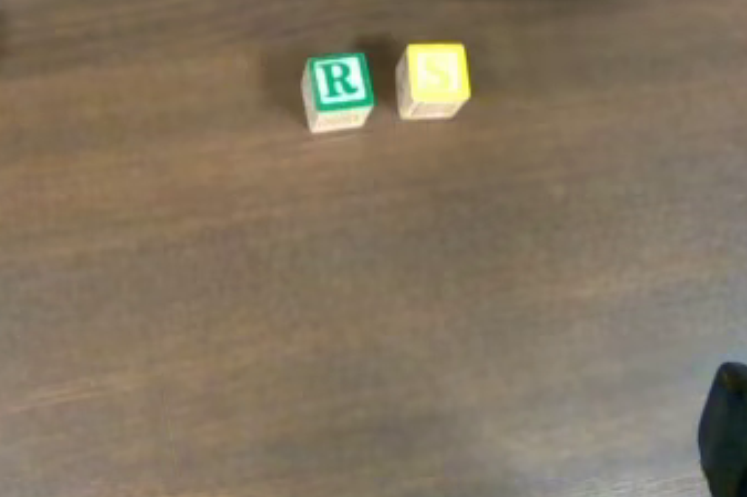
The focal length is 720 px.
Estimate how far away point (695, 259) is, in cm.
38.5
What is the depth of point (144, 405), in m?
0.339
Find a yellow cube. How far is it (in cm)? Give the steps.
Location: (432, 69)
Endpoints: (433, 45), (433, 118)
Size in the image = 118 - 45 = 73 px
Physical size: about 3.8 cm
Distance from the camera = focal length * physical size / size in the image = 720 * 3.8 / 73 = 37.5 cm
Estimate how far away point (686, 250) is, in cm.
38.6
